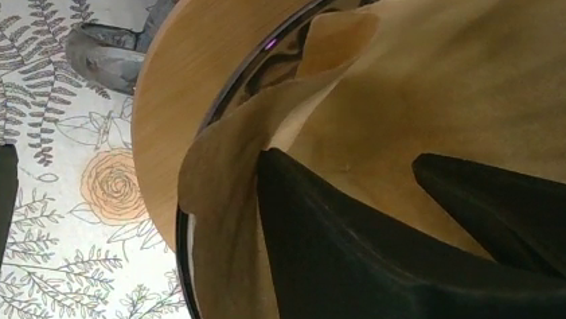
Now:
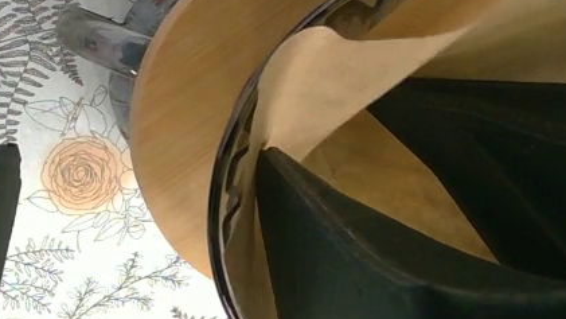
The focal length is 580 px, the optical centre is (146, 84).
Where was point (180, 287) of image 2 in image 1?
hidden
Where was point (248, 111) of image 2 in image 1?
moved
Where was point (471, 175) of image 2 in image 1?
[462, 193]
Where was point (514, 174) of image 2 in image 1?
[498, 195]
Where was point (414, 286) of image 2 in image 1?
on the gripper
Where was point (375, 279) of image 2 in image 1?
on the gripper
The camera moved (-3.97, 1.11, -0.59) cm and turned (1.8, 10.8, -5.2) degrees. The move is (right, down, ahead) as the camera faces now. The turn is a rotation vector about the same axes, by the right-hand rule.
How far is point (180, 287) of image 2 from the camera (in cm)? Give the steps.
Same point in image 1: hidden, so can't triangulate
Estimated depth ≈ 30.7 cm
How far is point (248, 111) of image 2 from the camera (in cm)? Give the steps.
Same point in image 1: it moved, so can't triangulate
Estimated depth ≈ 13.1 cm
